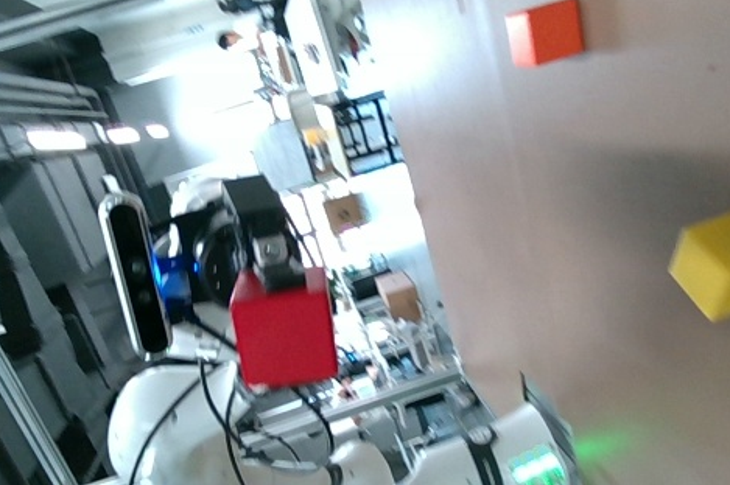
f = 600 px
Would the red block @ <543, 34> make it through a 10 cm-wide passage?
yes
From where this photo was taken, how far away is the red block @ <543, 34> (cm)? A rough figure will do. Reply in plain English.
Its depth is about 55 cm.
